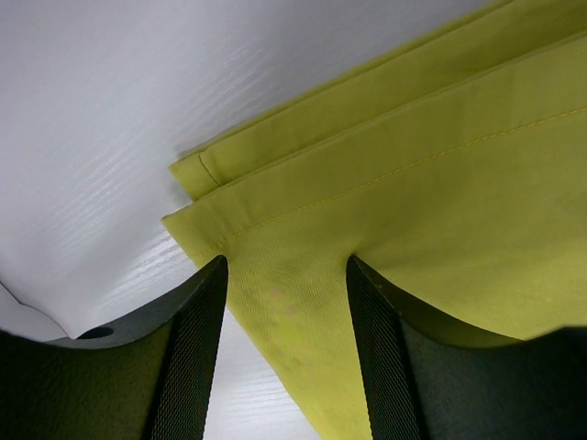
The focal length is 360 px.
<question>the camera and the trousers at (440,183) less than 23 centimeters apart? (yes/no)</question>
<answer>yes</answer>
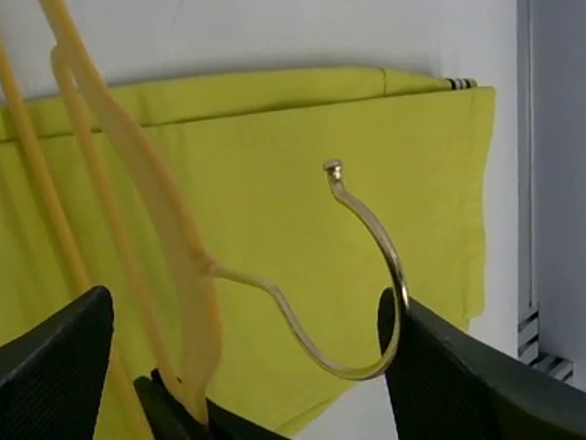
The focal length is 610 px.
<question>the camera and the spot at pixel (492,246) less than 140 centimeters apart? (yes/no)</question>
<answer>yes</answer>
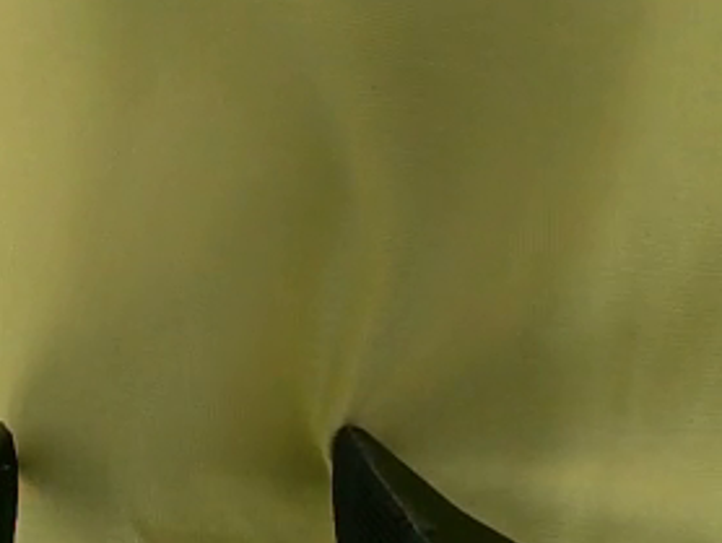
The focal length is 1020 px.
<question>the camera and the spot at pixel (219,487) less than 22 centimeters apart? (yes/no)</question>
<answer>yes</answer>
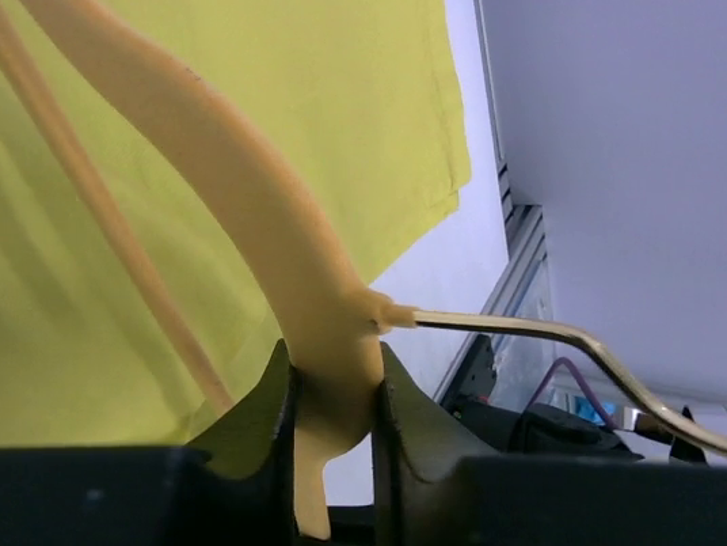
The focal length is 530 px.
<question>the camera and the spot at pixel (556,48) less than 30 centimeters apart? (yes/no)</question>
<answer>no</answer>
